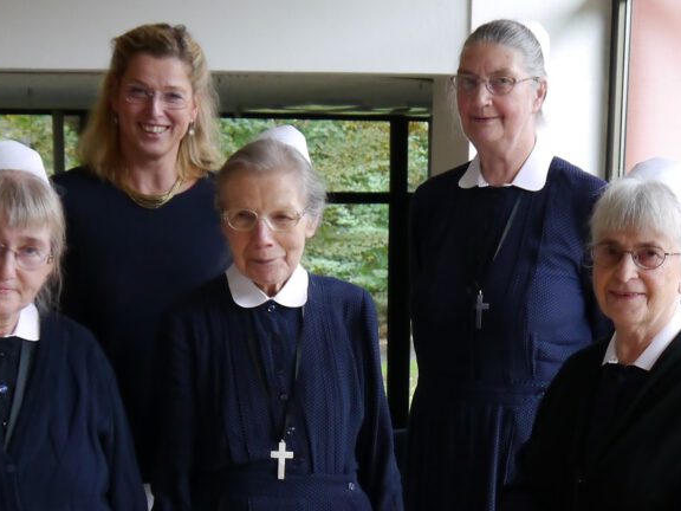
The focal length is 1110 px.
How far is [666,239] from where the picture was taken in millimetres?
2083

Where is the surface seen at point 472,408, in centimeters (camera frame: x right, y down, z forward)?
(32, 38, 274)

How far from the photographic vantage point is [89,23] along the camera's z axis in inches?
184

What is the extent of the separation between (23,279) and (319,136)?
424 centimetres

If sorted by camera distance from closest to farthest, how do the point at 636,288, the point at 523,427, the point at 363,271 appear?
the point at 636,288 → the point at 523,427 → the point at 363,271

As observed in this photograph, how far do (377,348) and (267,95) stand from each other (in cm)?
322

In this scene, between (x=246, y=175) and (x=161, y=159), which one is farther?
(x=161, y=159)

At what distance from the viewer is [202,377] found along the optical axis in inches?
92.3

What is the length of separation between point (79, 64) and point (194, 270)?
7.53 ft

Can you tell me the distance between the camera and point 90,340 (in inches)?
92.5

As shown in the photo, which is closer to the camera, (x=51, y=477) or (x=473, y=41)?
(x=51, y=477)

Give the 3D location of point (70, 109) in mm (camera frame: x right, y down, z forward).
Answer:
(-1438, -778, 5867)

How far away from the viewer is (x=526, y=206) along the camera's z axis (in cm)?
277

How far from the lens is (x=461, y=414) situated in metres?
2.76

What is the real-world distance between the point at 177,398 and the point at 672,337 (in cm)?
100

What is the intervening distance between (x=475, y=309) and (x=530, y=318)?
0.13m

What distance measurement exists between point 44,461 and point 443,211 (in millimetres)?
1254

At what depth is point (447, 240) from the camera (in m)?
2.86

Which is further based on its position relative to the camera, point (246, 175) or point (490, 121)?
point (490, 121)

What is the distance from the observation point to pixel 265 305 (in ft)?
7.82

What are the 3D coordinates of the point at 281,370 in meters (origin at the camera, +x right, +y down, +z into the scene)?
(-0.12, 0.25, 2.36)

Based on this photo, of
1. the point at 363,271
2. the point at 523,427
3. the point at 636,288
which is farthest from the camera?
the point at 363,271

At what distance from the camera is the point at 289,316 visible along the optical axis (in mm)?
2390
